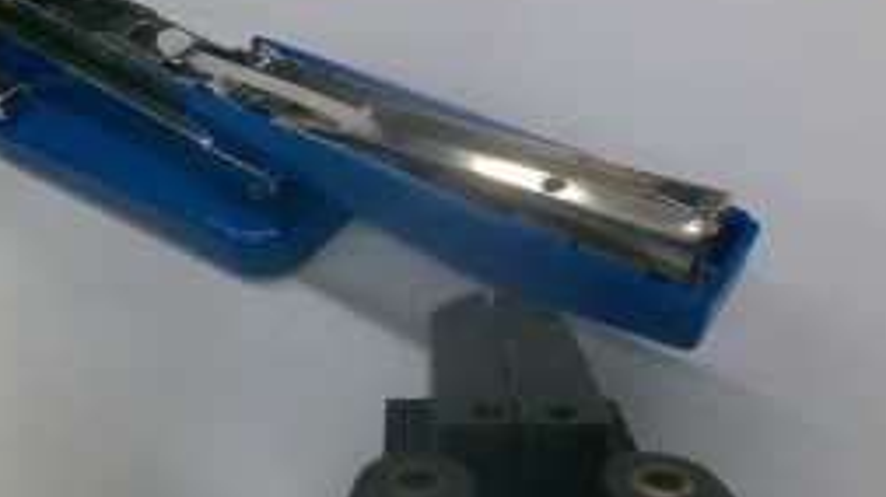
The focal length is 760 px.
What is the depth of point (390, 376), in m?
0.147
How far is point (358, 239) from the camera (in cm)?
17.2
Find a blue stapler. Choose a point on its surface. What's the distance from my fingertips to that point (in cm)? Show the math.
Where the fingertips would meet: pixel (482, 354), depth ≈ 11.2 cm
Blue stapler: pixel (239, 145), depth ≈ 15.8 cm
Ahead = object depth − fingertip depth = 15.8 − 11.2 = 4.6 cm
Right of the fingertips ≈ -4.7 cm
Down from the fingertips ≈ -4.1 cm
Straight-line distance = √(ahead² + right² + down²) = √(4.6² + (-4.7)² + (-4.1)²) = 7.7 cm
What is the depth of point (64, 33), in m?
0.180
